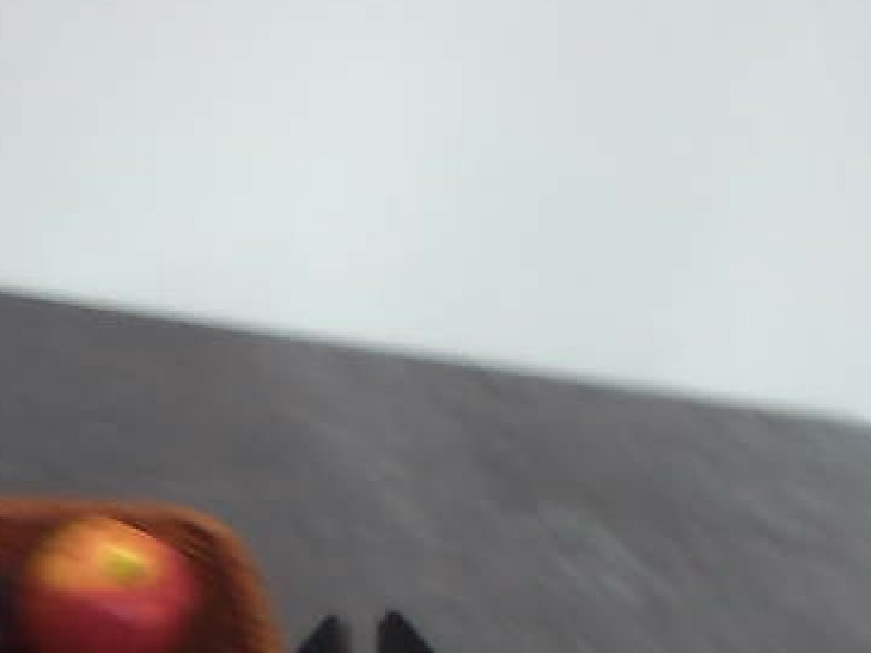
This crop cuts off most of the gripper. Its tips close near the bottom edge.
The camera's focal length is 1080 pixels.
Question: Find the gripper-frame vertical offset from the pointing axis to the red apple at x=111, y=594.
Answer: 16.4 cm down

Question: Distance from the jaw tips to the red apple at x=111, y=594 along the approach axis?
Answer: 28.1 cm

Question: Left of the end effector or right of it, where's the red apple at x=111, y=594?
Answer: Left

